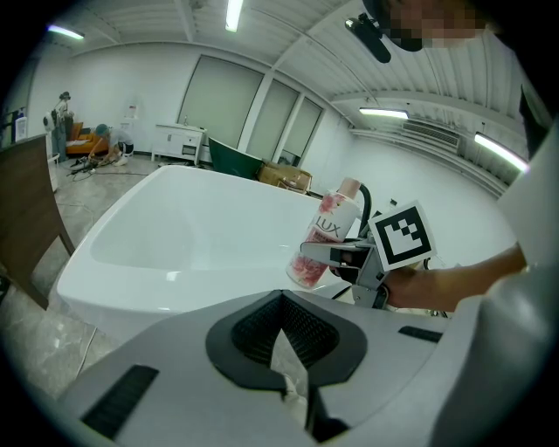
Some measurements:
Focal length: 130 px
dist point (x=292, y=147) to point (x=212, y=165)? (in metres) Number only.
2.19
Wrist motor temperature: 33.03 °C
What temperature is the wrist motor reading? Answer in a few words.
33.03 °C
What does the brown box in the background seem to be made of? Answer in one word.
Cardboard
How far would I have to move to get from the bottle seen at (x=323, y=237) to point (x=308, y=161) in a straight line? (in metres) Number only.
4.10
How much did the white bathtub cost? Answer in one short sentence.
I can't tell the bathtub's price from the photo.
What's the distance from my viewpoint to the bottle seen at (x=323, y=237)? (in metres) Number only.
0.22
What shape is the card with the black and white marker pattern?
Roughly square
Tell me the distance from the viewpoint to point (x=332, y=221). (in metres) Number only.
0.21
